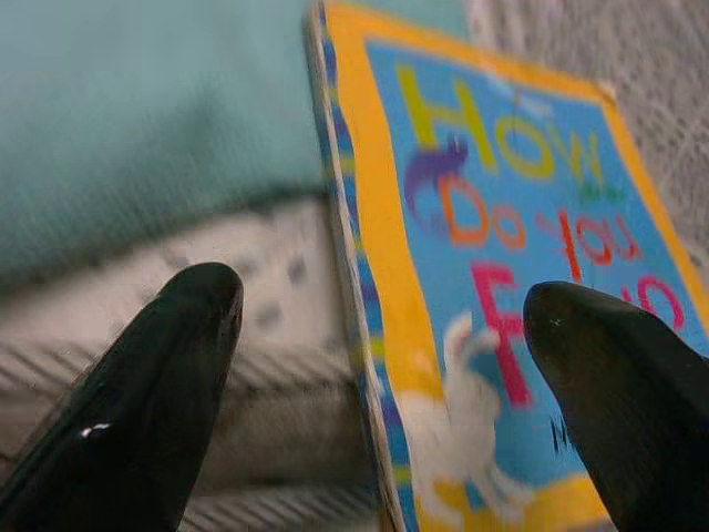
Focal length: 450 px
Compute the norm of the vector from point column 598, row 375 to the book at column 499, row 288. 62 mm
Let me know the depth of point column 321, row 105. 134 mm
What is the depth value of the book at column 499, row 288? 135 mm
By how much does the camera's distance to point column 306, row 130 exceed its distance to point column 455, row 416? 21 mm
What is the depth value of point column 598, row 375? 75 mm
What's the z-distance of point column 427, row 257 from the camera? 128 mm
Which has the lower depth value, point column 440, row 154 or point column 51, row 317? Point column 51, row 317
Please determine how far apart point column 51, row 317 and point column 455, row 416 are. 98 mm
